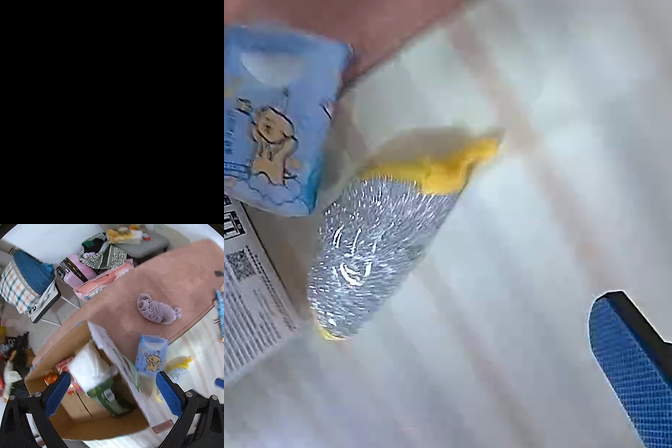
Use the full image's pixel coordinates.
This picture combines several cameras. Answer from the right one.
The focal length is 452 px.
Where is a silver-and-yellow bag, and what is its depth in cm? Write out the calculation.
Location: (383, 233)
Endpoints: (346, 186), (425, 248)
Apparent size = √((425 - 346)² + (248 - 186)²) = 100 px
Actual size ≈ 5.1 cm
Distance from the camera = focal length × actual size / apparent size = 452 × 5.1 / 100 = 23.1 cm
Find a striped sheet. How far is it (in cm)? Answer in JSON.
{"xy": [659, 181], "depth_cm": 20.3}
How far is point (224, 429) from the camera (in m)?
0.35
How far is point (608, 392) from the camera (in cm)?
22.4
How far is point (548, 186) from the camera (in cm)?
22.4
